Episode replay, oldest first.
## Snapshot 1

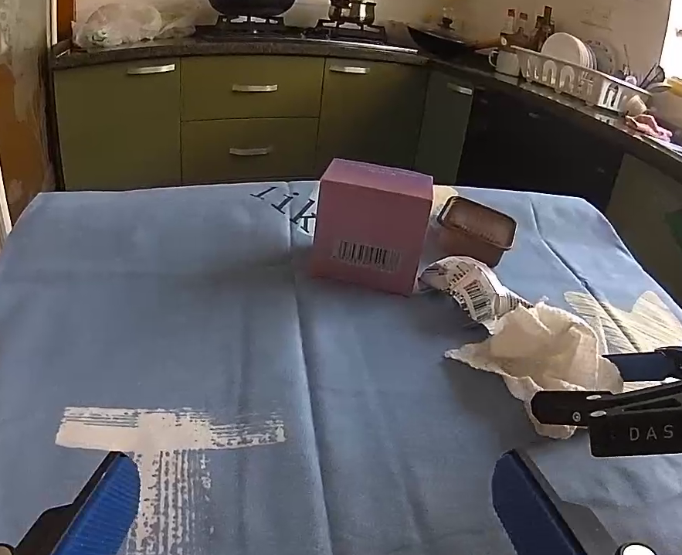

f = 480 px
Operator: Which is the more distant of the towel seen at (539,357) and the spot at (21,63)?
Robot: The spot at (21,63).
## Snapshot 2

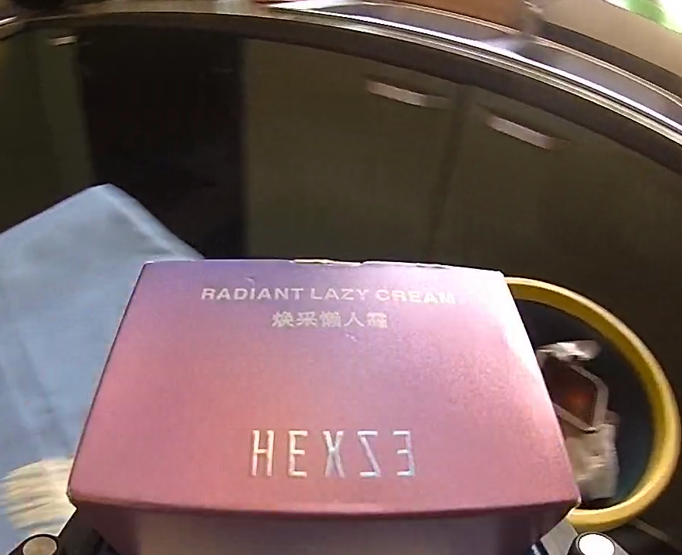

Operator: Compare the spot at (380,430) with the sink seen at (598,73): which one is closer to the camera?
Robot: The spot at (380,430).
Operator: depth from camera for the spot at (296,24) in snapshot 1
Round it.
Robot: 69 inches.
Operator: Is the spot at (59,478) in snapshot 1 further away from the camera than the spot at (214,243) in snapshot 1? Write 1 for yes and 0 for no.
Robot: 0
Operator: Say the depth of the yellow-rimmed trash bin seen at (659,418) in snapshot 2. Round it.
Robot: 12 inches.
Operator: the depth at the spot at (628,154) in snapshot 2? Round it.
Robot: 21 inches.
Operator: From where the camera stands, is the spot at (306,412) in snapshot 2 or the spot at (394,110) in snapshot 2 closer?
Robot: The spot at (306,412) in snapshot 2.
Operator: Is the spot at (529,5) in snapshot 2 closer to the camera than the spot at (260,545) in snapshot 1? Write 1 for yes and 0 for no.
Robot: 0
